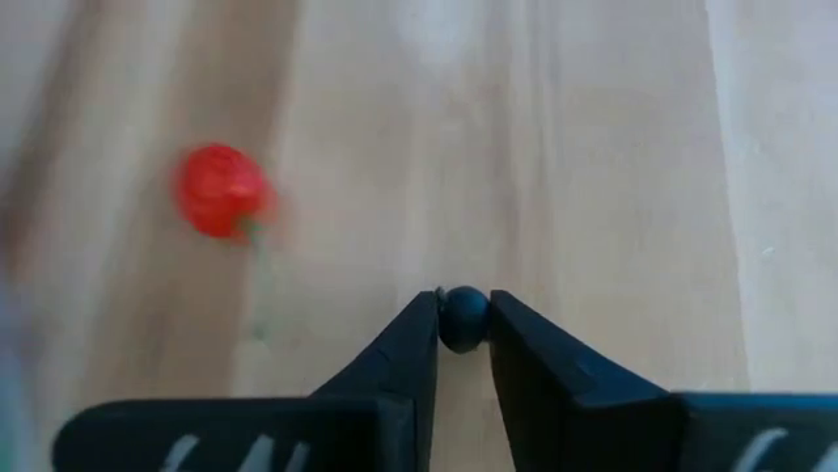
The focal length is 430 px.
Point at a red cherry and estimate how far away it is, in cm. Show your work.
Location: (225, 194)
Edges: (185, 156), (252, 222)
Apparent size = sqrt((252 - 185)^2 + (222 - 156)^2) = 94 px
Physical size: about 2.5 cm
Distance = focal length * physical size / apparent size = 430 * 2.5 / 94 = 11.4 cm
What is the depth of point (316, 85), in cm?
13.4
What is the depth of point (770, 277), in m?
0.11
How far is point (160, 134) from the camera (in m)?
0.13
